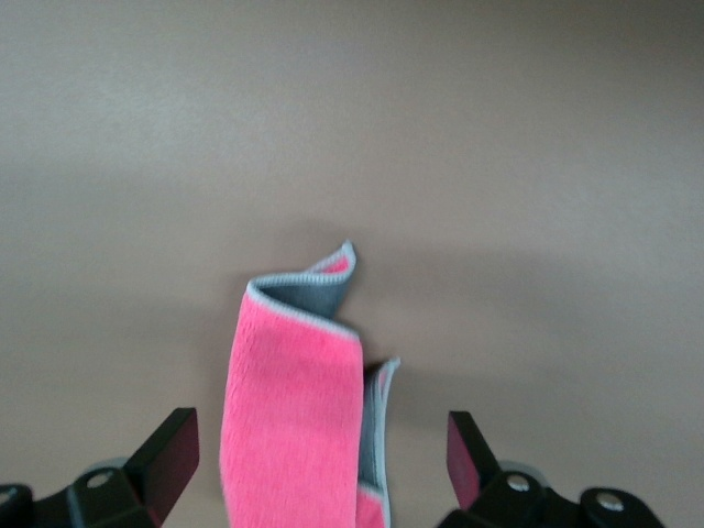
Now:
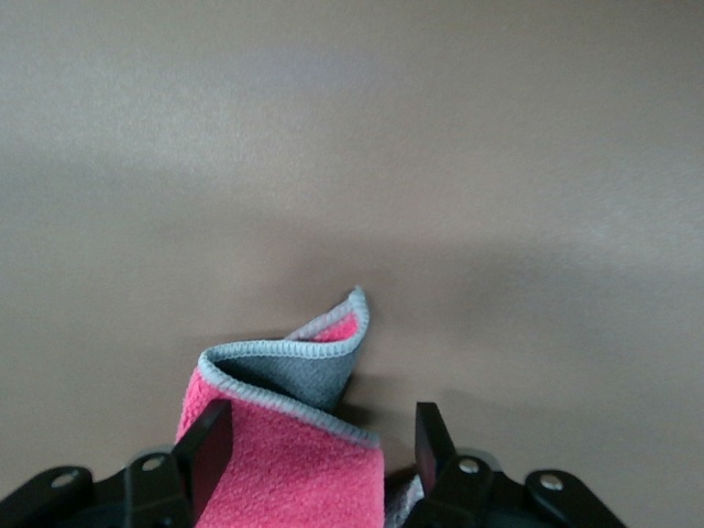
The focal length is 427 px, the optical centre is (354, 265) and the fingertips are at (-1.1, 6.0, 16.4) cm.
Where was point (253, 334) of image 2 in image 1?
[280, 270]
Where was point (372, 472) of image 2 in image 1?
[354, 356]
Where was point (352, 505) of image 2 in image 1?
[341, 376]
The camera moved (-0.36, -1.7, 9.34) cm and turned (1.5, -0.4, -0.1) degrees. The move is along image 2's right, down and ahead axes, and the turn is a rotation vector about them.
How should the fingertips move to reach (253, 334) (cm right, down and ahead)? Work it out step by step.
In image 1: (280, 270)
Lens distortion: small
With the camera's turn undone = (280, 270) rotated by (-1.5, 0.4, 0.1) degrees = (283, 281)
Parallax in y = 281 - 334 = -53 px
Pixels from centre = 281 - 265 = 16 px
Depth = (focal length × move down - pixels from centre × move ahead) / parallax = (427 × (-1.7) - 16 × 9.34) / (-53) = (-725.9 - 149.44) / (-53) = -875.34 / (-53) = 16.5 cm
Right of the camera = (x - centre x) × depth / focal length = (253 - 354) × 16.5 / 427 = -3.9 cm
Down from the camera = (y - centre y) × depth / focal length = (334 - 265) × 16.5 / 427 = 2.7 cm
Offset = (right, down, depth) - fingertips = (-3.9, 2.7, 16.5) - (-1.1, 6.0, 16.4) = (-2.8, -3.3, 0.1) cm
Is that point where the fingertips would close? no
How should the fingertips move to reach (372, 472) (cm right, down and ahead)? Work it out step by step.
In image 1: (354, 356)
Lens distortion: small
With the camera's turn undone = (354, 356) rotated by (-1.5, 0.4, 0.1) degrees = (357, 368)
Parallax in y = 368 - 472 = -104 px
Pixels from centre = 368 - 265 = 103 px
Depth = (focal length × move down - pixels from centre × move ahead) / parallax = (427 × (-1.7) - 103 × 9.34) / (-104) = (-725.9 - 962.02) / (-104) = -1687.92 / (-104) = 16.2 cm
Right of the camera = (x - centre x) × depth / focal length = (372 - 354) × 16.2 / 427 = 0.7 cm
Down from the camera = (y - centre y) × depth / focal length = (472 - 265) × 16.2 / 427 = 7.9 cm
Offset = (right, down, depth) - fingertips = (0.7, 7.9, 16.2) - (-1.1, 6.0, 16.4) = (1.8, 1.9, -0.2) cm
Is that point where the fingertips would close? no
